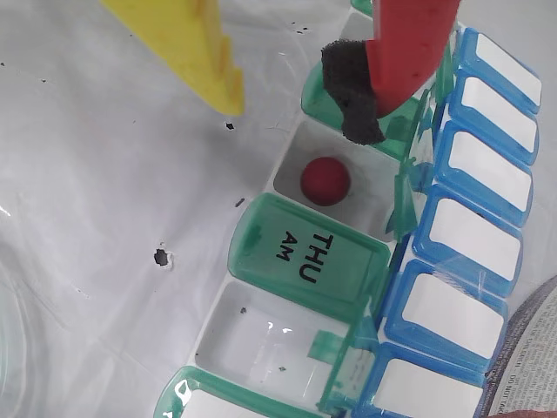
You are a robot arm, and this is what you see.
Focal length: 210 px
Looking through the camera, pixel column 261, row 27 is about 17 centimeters away.
